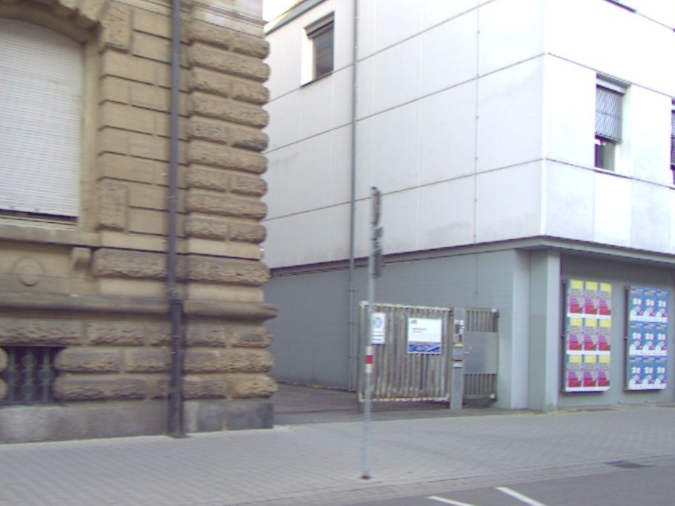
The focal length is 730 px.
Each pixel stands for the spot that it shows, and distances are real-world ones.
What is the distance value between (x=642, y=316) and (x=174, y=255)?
46.2ft

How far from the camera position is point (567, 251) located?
18.9 m

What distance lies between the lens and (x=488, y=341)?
690 inches

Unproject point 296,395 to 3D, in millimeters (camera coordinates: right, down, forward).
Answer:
(-938, 3115, 16562)

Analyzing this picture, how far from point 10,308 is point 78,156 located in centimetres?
257

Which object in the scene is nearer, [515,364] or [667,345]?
[515,364]

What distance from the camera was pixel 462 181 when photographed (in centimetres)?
1836

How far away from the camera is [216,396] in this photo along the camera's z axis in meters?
11.1

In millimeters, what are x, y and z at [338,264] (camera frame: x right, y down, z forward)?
(-31, 315, 21578)

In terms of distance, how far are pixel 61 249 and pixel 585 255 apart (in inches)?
534

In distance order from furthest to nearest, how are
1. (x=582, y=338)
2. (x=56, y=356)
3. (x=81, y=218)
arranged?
(x=582, y=338) > (x=81, y=218) > (x=56, y=356)

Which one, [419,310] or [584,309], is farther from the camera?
[584,309]

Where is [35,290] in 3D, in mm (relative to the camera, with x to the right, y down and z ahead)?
(-4110, 456, 9427)

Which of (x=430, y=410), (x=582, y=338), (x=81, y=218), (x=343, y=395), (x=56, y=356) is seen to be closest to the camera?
(x=56, y=356)

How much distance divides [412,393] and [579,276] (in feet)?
18.7

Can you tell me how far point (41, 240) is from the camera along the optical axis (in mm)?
9985

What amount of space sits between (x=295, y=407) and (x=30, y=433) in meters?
5.78

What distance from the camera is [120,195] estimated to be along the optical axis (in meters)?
10.5

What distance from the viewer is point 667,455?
1075 cm

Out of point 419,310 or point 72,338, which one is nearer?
point 72,338

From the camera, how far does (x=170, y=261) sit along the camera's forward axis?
10922mm

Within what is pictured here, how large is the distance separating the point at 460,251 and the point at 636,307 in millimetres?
5390

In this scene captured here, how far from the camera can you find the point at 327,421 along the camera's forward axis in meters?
12.2
